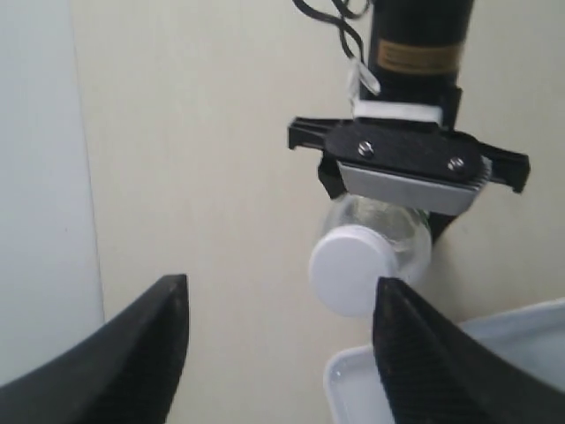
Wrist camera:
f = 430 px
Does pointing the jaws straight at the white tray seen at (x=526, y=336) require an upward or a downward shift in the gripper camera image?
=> Down
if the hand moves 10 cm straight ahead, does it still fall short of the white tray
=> Yes
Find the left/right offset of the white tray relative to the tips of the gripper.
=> Right 20.6 cm
